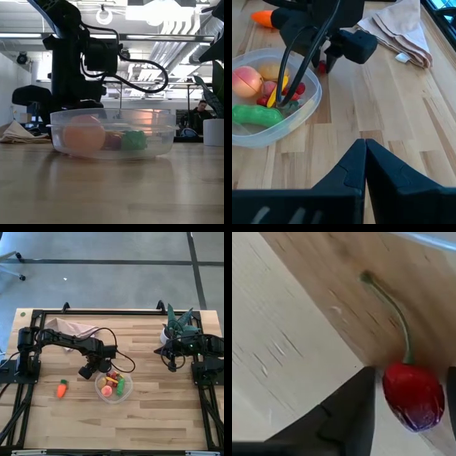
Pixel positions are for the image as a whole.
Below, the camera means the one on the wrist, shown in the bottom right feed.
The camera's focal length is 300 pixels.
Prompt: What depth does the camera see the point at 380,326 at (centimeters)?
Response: 10.4 centimeters

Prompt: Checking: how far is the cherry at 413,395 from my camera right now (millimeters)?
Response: 100 millimeters

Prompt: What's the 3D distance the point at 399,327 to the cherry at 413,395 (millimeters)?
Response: 24 millimeters

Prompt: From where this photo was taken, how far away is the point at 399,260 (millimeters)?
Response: 95 millimeters

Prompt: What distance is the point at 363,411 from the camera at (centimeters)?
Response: 7.5 centimeters

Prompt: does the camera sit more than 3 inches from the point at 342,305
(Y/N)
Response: Y

